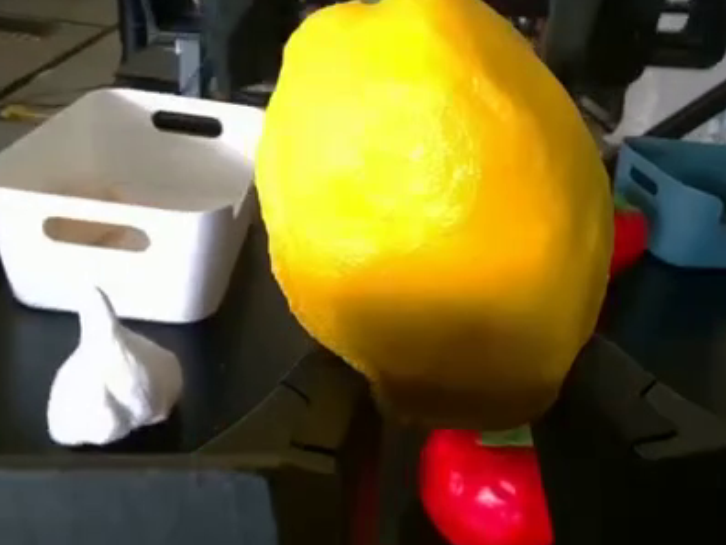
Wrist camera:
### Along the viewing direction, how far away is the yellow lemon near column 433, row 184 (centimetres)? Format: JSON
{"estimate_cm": 6.6}

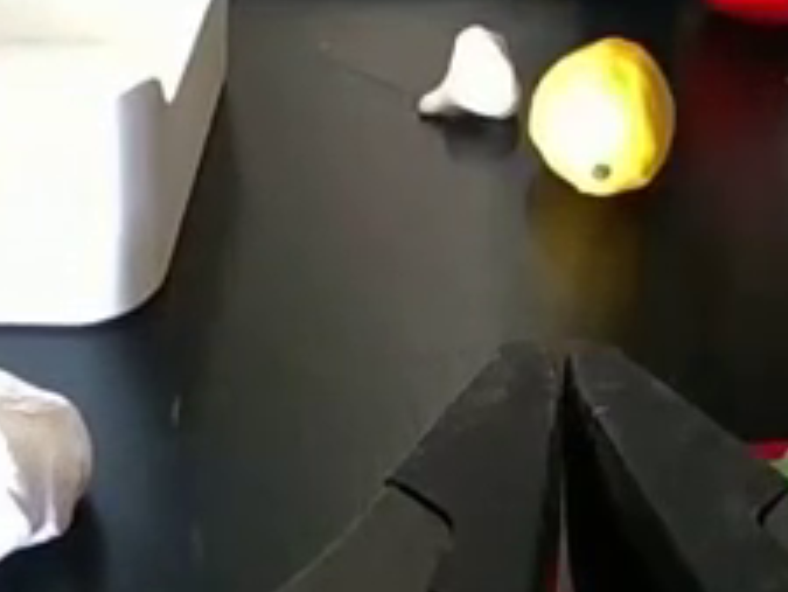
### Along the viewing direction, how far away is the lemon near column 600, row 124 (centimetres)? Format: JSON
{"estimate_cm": 39.2}

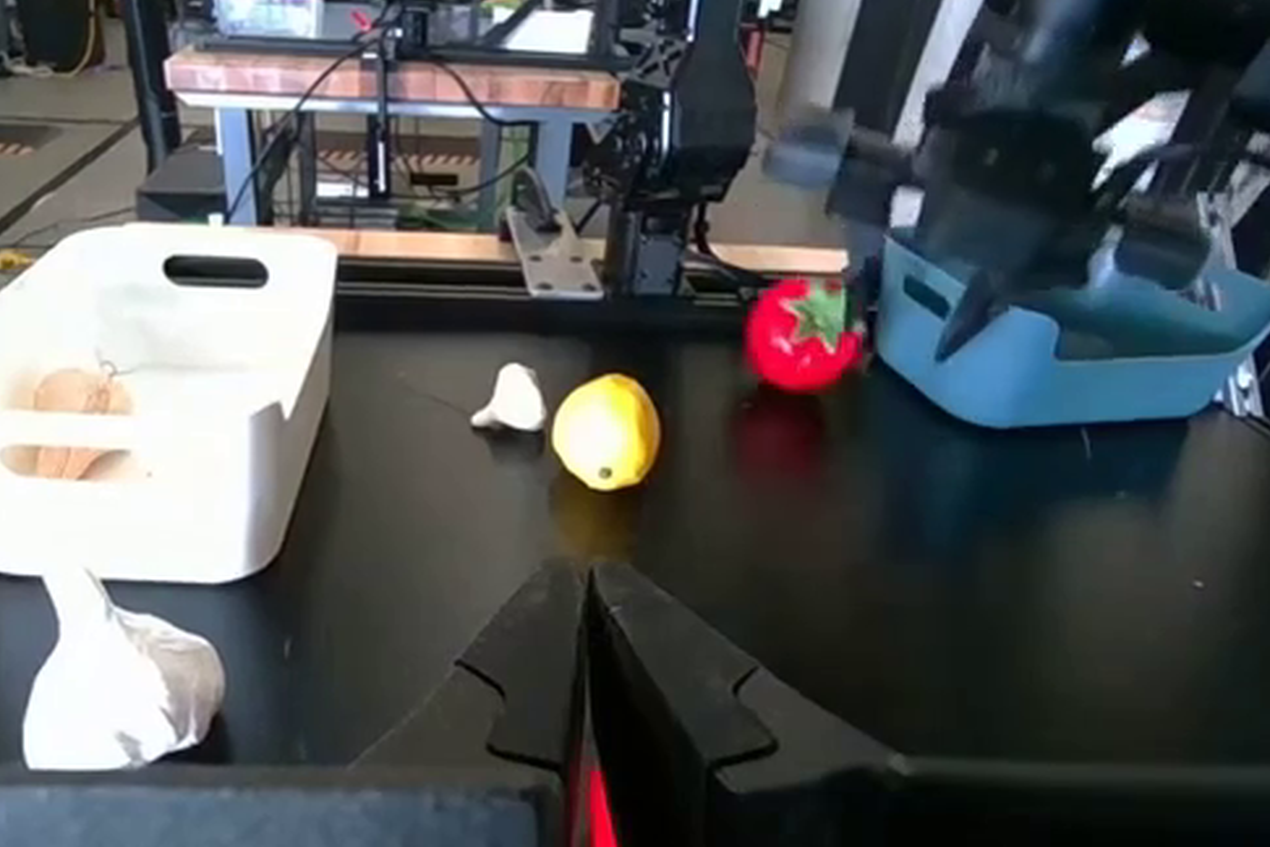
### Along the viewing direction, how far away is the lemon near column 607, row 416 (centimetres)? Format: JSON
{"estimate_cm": 39.9}

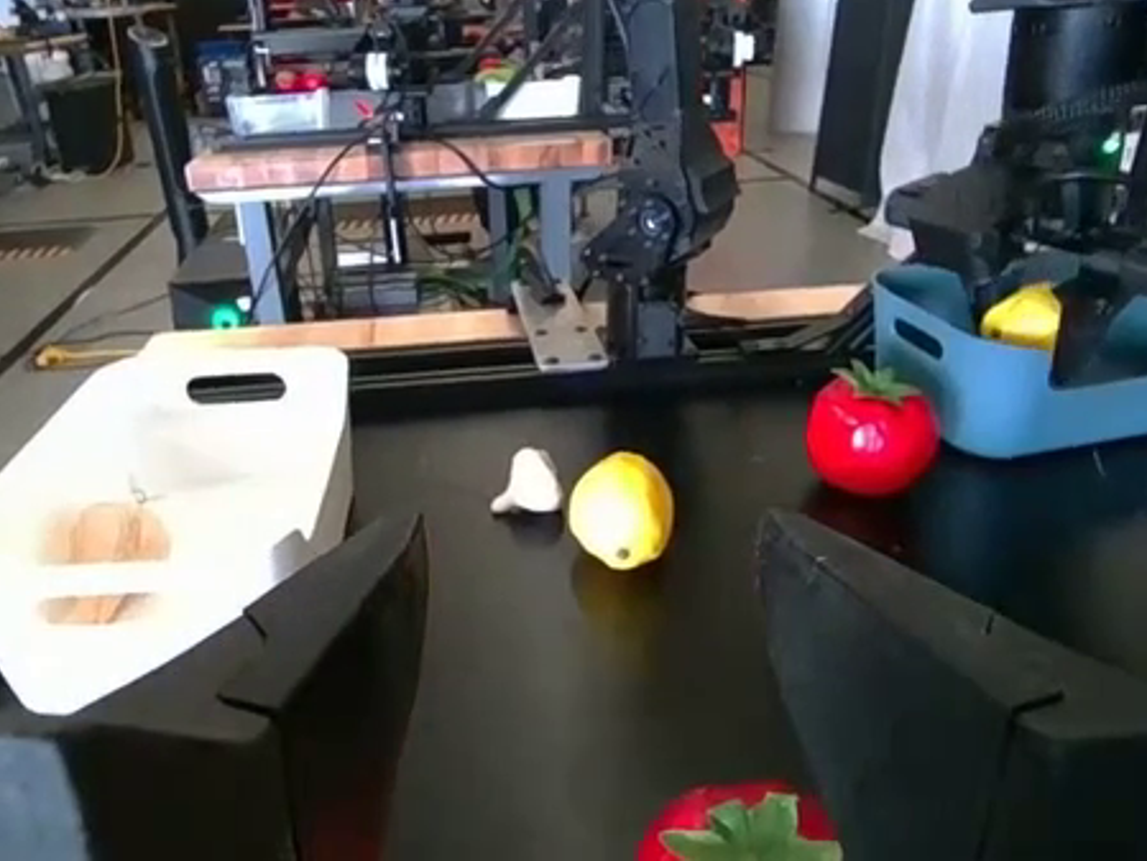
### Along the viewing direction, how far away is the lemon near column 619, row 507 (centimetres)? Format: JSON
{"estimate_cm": 39.9}

